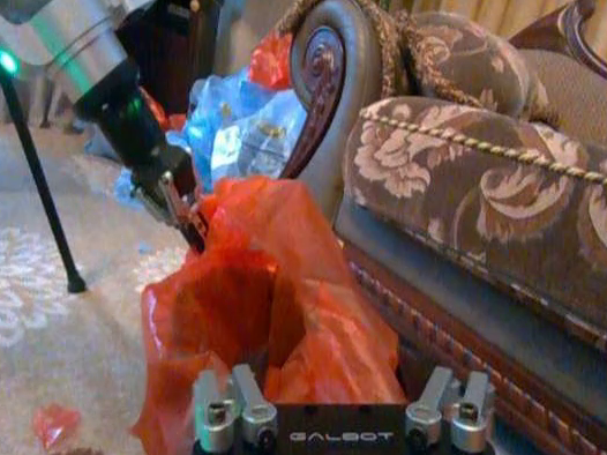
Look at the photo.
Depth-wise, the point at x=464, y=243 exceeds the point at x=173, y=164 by 27.1 centimeters.
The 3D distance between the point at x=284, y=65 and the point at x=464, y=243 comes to 107.0 centimeters.
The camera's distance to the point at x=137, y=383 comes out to 61.8 centimeters.
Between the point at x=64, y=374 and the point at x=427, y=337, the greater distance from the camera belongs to the point at x=427, y=337.
